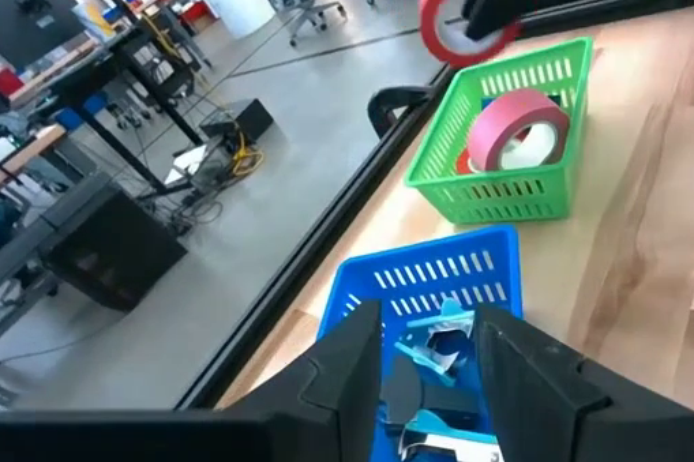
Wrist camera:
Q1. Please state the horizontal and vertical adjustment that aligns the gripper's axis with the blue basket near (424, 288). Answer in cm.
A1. right: 1.2 cm, down: 6.5 cm

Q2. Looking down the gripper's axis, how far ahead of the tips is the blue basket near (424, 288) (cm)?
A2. 15.4 cm

